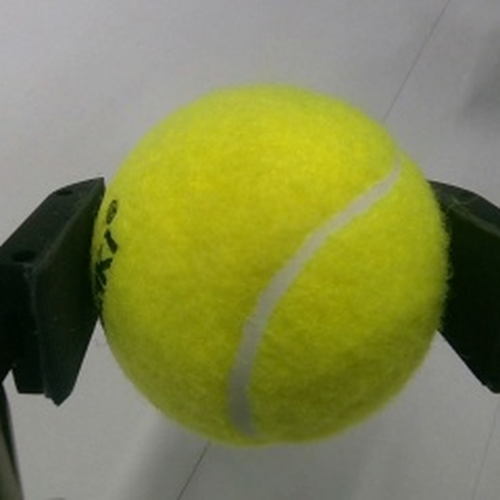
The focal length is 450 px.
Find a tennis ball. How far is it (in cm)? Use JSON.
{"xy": [269, 242], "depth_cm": 5.4}
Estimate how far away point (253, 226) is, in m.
0.05
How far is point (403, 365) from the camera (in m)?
0.07
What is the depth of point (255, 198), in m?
0.06
